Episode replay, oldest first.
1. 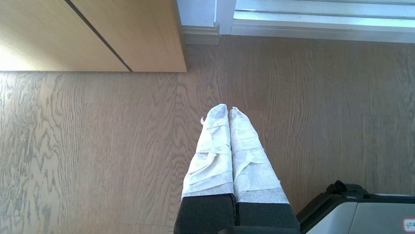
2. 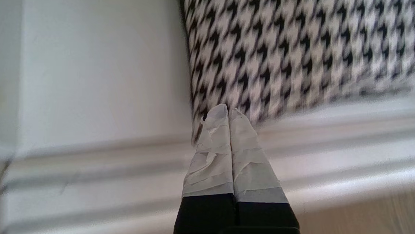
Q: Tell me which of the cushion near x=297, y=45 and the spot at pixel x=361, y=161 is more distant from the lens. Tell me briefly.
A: It would be the spot at pixel x=361, y=161.
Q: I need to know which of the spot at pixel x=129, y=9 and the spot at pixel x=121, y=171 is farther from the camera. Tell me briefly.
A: That's the spot at pixel x=129, y=9.
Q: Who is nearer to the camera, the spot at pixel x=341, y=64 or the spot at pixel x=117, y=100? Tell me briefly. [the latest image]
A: The spot at pixel x=341, y=64 is the nearer one.
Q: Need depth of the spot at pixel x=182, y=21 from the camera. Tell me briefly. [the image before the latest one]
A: Around 605 mm.
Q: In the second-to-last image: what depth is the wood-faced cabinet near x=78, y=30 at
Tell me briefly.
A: Maybe 441 mm.
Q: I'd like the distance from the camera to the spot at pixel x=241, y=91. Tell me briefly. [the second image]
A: That's 216 mm.
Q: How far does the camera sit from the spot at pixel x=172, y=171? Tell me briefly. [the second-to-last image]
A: I'd estimate 642 mm.
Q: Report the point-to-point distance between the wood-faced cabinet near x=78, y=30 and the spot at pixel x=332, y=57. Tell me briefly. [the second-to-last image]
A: Best guess: 651 mm.
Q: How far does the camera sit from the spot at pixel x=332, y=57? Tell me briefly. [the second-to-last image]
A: 692 mm, roughly.
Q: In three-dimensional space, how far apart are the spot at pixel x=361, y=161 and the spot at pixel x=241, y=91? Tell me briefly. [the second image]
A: Straight line: 214 mm.
